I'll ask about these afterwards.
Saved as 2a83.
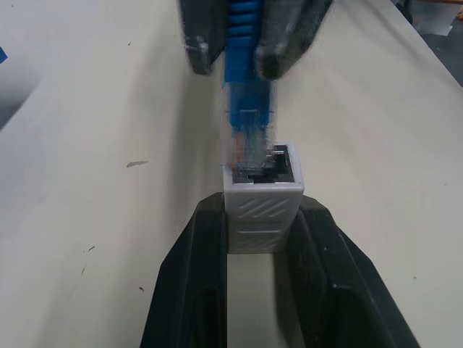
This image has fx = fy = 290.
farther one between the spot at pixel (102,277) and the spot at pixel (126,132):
the spot at pixel (126,132)
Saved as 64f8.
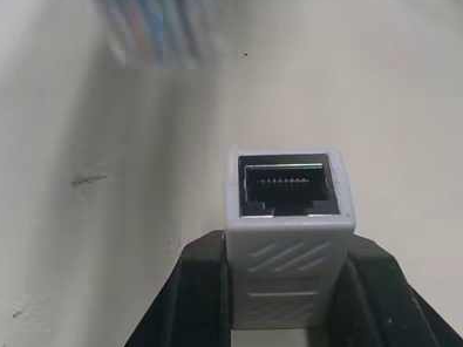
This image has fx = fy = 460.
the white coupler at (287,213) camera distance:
3.0in
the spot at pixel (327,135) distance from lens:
5.3in
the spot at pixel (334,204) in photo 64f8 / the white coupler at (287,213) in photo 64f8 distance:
0.3in
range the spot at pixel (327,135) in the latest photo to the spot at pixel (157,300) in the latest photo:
3.1in
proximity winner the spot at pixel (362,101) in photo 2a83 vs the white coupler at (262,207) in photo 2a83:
the white coupler at (262,207) in photo 2a83
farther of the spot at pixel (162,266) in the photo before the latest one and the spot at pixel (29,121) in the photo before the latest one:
the spot at pixel (29,121) in the photo before the latest one
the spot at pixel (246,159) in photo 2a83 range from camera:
2.7in
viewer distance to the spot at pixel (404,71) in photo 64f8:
6.0in
